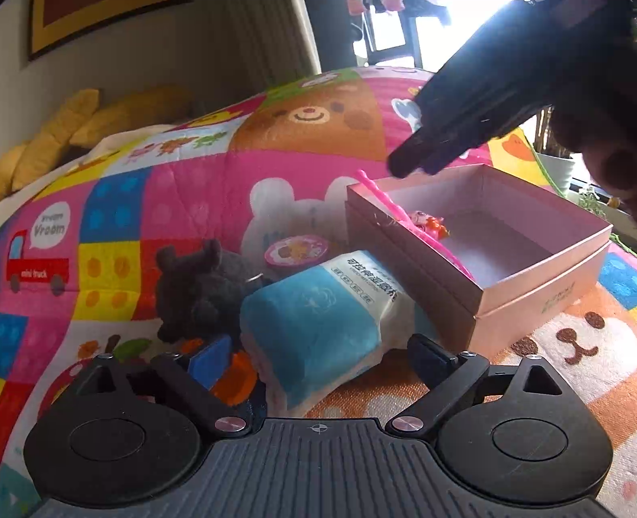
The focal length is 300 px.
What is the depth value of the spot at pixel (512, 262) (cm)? Looks like 25.1 centimeters.
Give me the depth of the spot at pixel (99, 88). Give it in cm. I'd estimate 72.1 centimeters.
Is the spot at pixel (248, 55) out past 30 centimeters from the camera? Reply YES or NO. YES
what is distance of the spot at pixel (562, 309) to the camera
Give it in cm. Looks like 18.5 centimeters.
